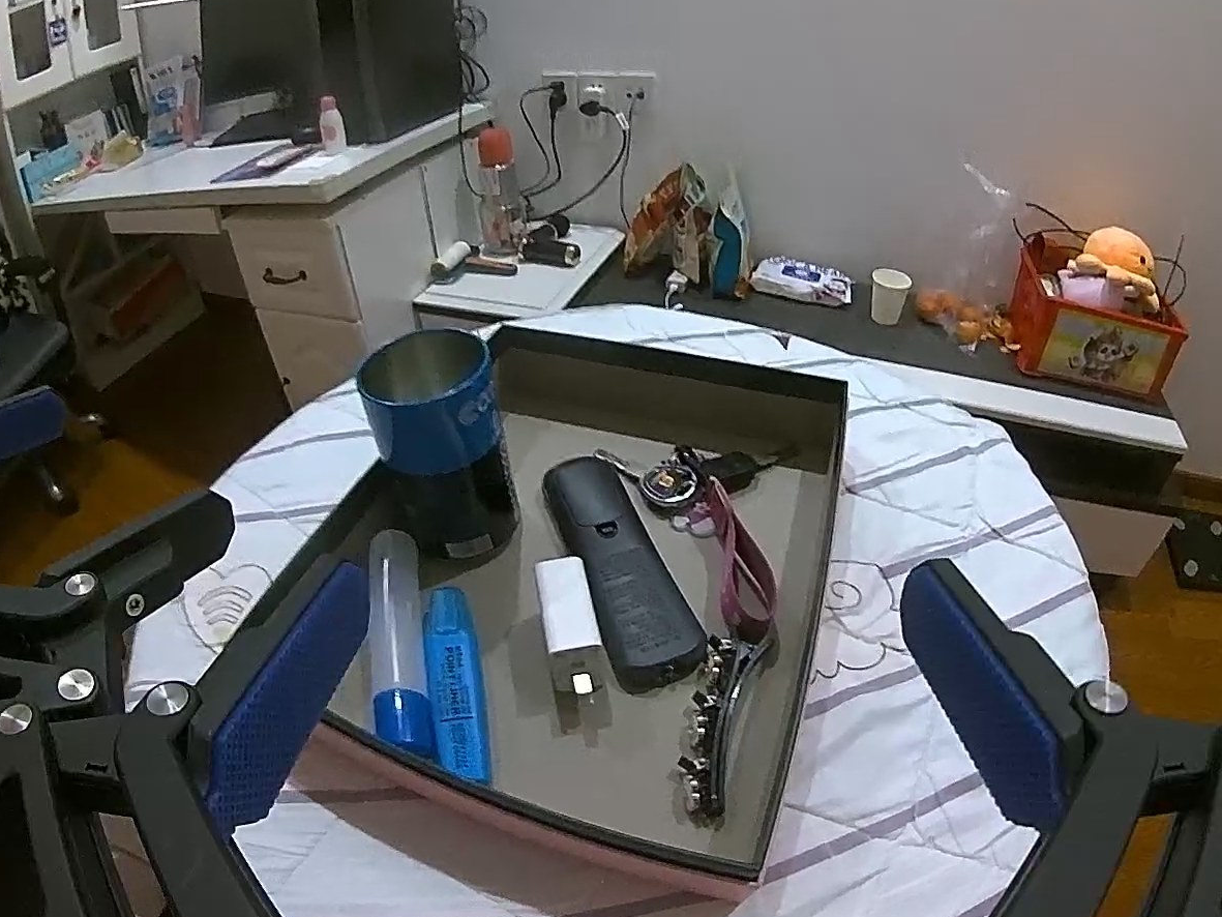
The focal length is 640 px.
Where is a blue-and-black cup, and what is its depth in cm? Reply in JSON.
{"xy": [433, 475], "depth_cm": 28.3}
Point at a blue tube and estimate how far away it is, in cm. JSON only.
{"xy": [449, 629], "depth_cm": 26.9}
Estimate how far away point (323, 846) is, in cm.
19.1
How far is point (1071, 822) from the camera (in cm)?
4.5
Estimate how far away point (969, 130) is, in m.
0.987
